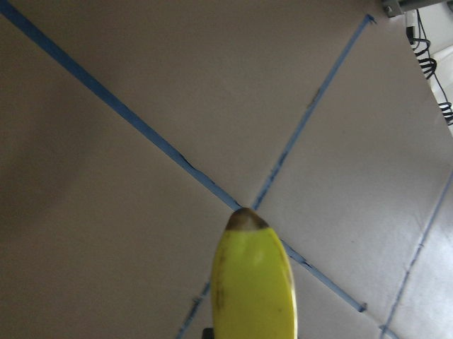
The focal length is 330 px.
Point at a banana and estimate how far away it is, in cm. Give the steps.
Position in the image: (252, 285)
Edges: (211, 273), (291, 273)
Span in pixels = 291 - 211 = 80 px
Physical span ≈ 4.0 cm
Distance = focal length · physical span / span in pixels = 330 · 4.0 / 80 = 16.5 cm
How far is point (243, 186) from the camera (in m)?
0.34
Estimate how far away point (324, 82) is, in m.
0.39
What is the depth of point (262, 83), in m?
0.35
